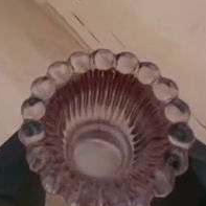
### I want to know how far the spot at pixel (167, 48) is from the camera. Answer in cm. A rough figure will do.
About 18 centimeters.

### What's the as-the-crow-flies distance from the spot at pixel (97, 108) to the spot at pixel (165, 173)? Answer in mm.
~21 millimeters

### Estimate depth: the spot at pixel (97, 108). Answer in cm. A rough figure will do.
Close to 8 centimeters.

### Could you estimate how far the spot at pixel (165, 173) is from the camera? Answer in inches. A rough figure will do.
The spot at pixel (165, 173) sits about 3 inches away.

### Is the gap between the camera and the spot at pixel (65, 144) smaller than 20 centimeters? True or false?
True.

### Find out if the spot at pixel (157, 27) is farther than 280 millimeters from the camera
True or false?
False.

